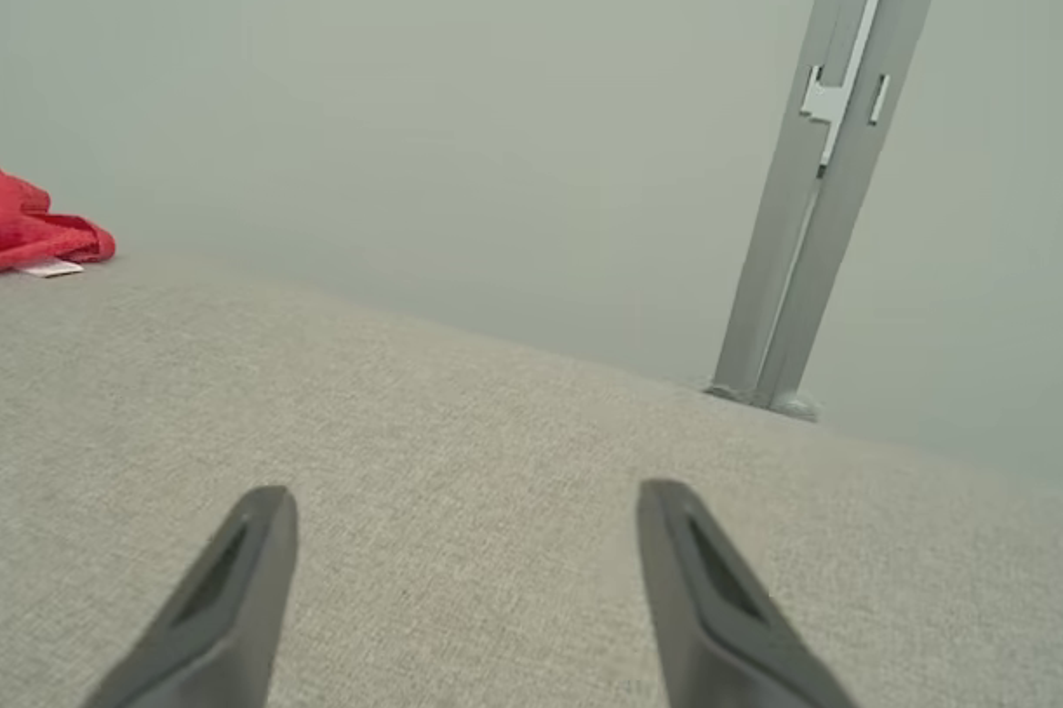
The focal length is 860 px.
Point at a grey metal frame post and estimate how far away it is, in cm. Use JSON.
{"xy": [809, 197], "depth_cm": 67.7}
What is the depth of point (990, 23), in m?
0.583
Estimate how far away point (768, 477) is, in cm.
37.3
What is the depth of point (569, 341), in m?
0.808
